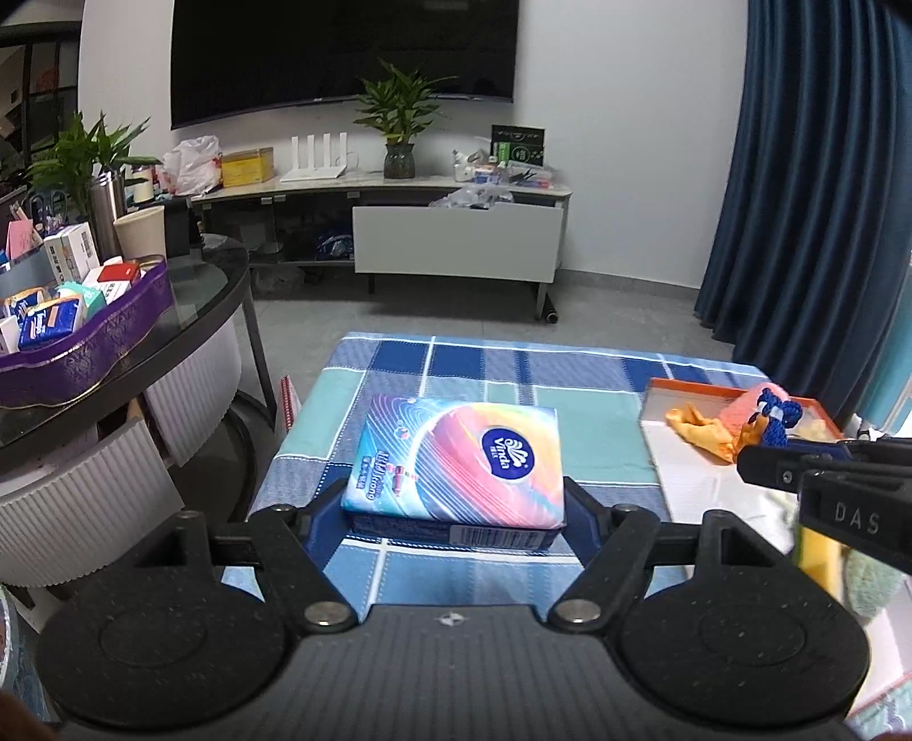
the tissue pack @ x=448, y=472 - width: 6.9cm.
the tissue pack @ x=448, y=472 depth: 13.7cm.
